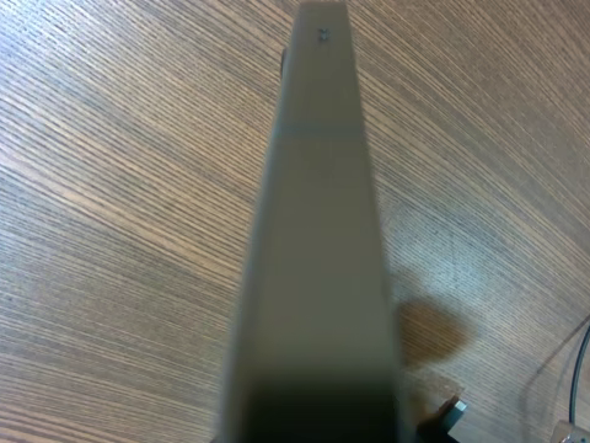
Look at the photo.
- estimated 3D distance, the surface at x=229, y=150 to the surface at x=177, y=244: 5.9cm
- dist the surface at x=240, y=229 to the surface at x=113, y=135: 7.9cm
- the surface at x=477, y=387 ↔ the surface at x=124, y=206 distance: 29.5cm
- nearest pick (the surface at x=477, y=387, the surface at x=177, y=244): The surface at x=177, y=244
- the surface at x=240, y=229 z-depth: 22.9cm
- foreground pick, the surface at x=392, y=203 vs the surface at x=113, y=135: The surface at x=113, y=135
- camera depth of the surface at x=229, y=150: 21.4cm
